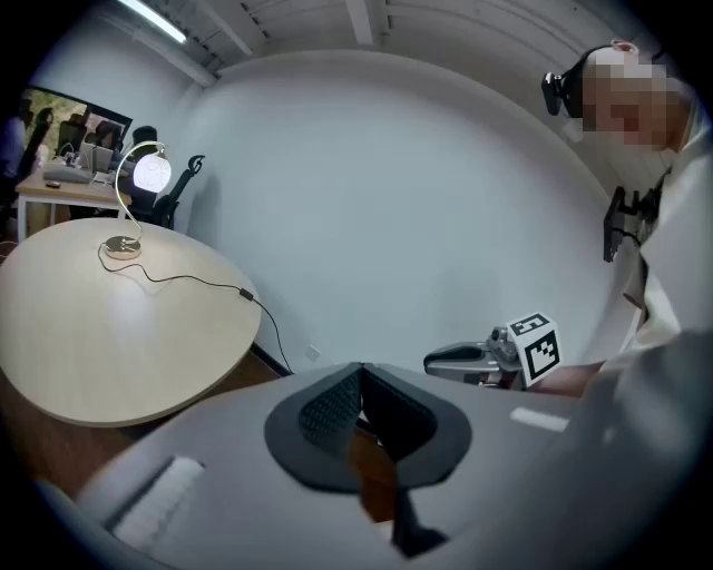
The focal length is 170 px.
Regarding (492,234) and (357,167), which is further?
(357,167)

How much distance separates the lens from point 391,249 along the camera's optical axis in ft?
2.955

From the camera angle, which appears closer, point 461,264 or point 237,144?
point 461,264

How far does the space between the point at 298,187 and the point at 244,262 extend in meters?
0.667

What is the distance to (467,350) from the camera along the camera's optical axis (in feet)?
0.815

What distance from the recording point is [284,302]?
1.081 m

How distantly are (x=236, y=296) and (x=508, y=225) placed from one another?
1.366 meters

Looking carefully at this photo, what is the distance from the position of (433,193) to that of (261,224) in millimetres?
1128

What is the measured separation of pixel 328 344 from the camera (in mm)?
1050

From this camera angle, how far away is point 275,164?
0.997 m

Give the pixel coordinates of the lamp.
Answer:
(150,173)

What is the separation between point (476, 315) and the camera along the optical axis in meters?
0.833

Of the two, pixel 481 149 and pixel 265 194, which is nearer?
pixel 481 149

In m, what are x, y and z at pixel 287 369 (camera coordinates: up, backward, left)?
(-0.642, -1.134, 0.529)

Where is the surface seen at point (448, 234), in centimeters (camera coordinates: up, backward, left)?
(26.6, -82.2, -48.2)

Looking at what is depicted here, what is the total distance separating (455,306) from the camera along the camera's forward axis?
85.7 cm

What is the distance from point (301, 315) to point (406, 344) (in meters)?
0.684

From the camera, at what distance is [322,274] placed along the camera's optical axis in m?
1.002
